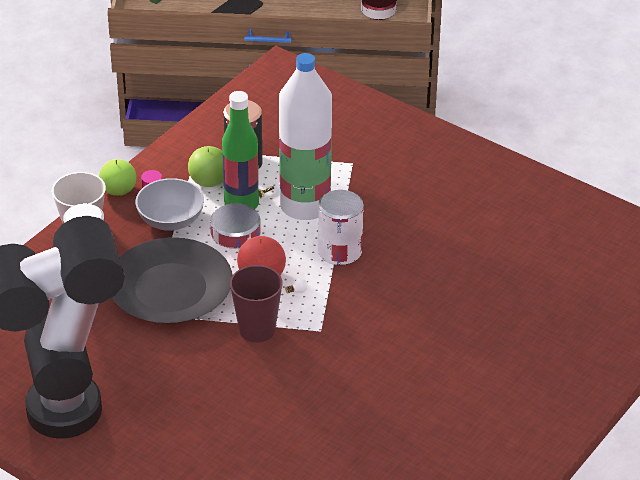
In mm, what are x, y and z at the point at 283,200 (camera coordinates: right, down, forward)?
(-63, -68, 3279)

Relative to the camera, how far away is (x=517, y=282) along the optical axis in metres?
3.17

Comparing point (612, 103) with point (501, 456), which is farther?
point (612, 103)

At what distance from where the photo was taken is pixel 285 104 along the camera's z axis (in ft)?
10.29

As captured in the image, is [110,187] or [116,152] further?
[116,152]

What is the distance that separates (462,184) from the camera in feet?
11.01

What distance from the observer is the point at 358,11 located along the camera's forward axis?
458.5cm

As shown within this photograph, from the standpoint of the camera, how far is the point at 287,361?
9.940 feet

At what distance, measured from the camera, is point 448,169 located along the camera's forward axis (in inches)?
133.27

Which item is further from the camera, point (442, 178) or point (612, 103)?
point (612, 103)

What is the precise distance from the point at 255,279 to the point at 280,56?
2.323ft

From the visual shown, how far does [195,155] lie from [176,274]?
0.816 feet

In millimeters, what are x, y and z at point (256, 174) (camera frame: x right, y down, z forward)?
(-108, -112, 3256)

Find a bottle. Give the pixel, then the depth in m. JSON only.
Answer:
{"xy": [304, 140], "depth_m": 3.163}

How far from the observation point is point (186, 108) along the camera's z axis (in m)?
4.93

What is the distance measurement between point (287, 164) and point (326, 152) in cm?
6.9

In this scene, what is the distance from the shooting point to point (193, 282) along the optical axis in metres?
3.16

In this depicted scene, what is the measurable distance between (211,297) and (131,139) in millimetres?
1741

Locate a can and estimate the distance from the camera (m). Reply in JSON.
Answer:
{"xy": [234, 225], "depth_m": 3.217}
